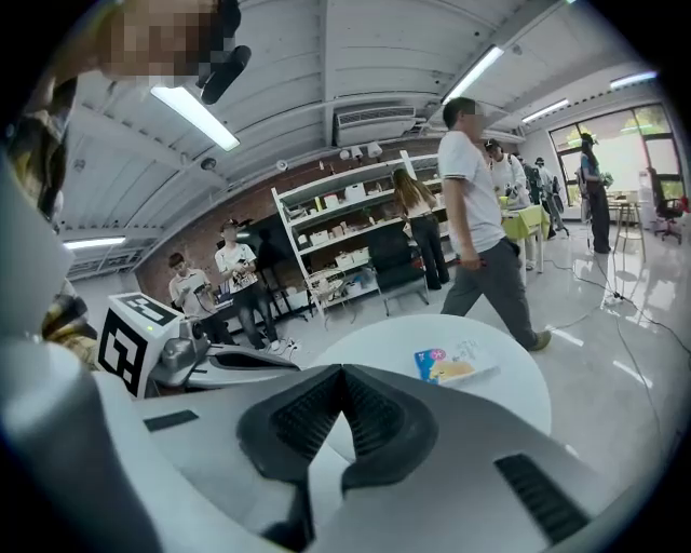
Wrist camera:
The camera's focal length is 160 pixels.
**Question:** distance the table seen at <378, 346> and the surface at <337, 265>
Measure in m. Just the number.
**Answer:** 2.27

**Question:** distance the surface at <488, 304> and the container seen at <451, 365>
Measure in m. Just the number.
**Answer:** 1.65

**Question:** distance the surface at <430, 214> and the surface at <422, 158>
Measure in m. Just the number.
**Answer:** 1.24

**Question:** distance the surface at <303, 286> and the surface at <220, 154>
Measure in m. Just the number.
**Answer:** 2.62

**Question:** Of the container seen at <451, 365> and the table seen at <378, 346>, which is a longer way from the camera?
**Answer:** table

